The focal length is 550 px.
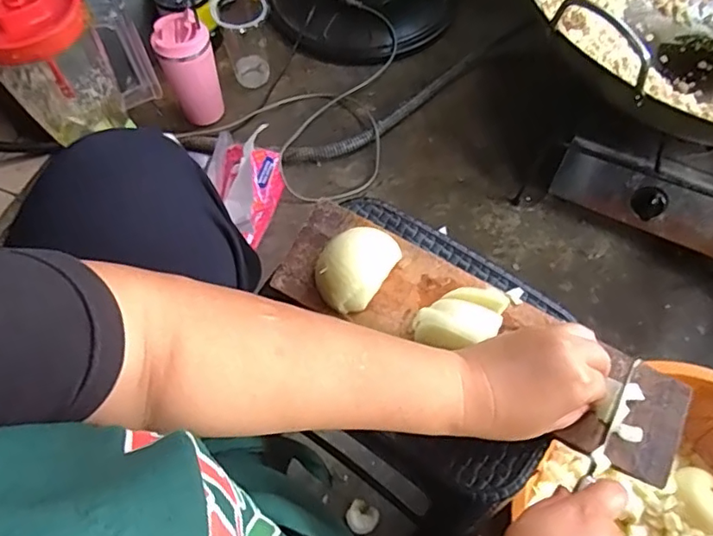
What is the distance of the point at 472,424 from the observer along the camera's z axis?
0.37 m

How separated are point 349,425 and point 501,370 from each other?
0.358ft

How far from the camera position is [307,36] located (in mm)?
1029

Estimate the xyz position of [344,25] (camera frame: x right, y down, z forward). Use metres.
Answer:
(-0.022, -0.457, 1.041)

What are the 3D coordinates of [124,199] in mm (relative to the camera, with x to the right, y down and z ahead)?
(-180, -53, 427)

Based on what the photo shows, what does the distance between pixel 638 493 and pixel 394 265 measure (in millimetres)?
429

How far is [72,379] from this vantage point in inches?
9.37

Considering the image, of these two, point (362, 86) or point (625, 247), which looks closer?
point (625, 247)

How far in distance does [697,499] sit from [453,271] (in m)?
0.42

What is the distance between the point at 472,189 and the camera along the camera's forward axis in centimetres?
90.6

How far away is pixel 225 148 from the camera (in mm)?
864

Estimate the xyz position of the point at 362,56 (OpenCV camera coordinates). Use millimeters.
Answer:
(12, -396, 1036)

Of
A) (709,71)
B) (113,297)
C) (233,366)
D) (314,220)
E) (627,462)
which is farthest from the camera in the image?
(709,71)

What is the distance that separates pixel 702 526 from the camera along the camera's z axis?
62.3 centimetres

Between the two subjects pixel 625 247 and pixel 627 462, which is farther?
pixel 625 247

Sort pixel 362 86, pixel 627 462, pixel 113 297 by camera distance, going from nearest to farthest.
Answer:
1. pixel 113 297
2. pixel 627 462
3. pixel 362 86

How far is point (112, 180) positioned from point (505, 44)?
0.82 m

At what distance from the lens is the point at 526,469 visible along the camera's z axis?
1.445 feet

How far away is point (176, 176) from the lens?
43.1 centimetres

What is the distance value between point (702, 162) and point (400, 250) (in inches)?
23.12

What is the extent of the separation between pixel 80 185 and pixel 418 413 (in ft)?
0.99

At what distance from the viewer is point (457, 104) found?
98.3cm

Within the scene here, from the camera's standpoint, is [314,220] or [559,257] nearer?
[314,220]
